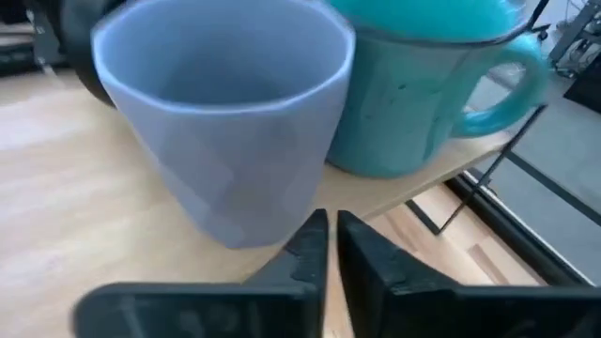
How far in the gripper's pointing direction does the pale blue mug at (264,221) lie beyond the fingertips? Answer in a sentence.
Along the gripper's pointing direction, the pale blue mug at (264,221) lies ahead of the fingertips by 1.2in.
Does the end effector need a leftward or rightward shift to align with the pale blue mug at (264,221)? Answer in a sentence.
For alignment with the pale blue mug at (264,221), the direction of travel is left.
